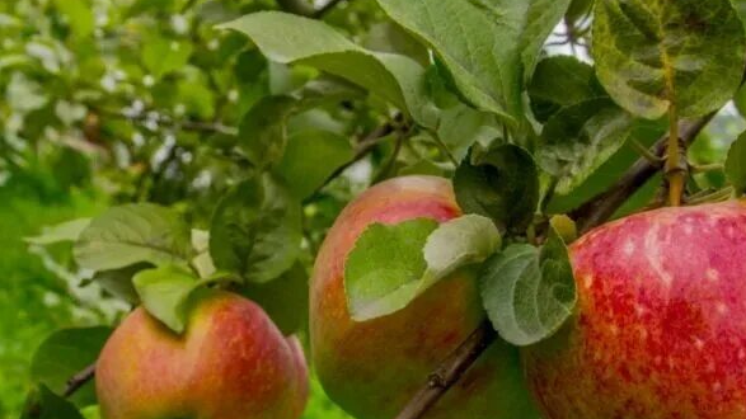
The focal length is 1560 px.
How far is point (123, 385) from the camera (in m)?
0.473
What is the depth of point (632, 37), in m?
0.340
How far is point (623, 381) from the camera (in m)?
0.328
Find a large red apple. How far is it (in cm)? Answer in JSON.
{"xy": [711, 347], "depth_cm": 32.3}
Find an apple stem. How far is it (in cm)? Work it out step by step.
Pixel: (674, 161)
Edge pixels: (672, 104), (674, 206)
Apparent size = sqrt((674 - 672)^2 + (206 - 104)^2) = 102 px
True size: about 2.3 cm
Distance from the camera = focal length * true size / apparent size = 1560 * 2.3 / 102 = 35.2 cm
